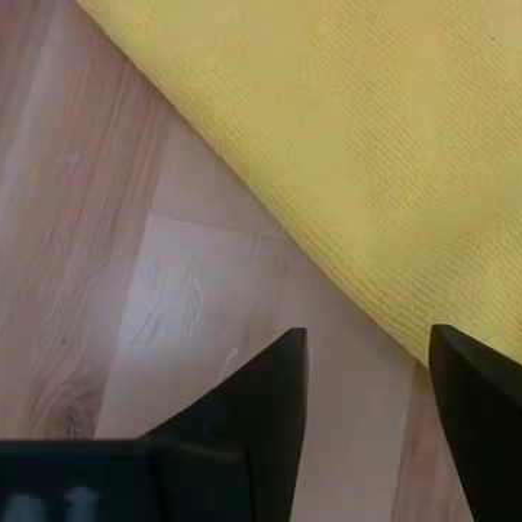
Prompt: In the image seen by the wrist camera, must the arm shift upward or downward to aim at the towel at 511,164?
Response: up

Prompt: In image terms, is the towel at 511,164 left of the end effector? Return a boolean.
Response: false

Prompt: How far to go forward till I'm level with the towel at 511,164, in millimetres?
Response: 56

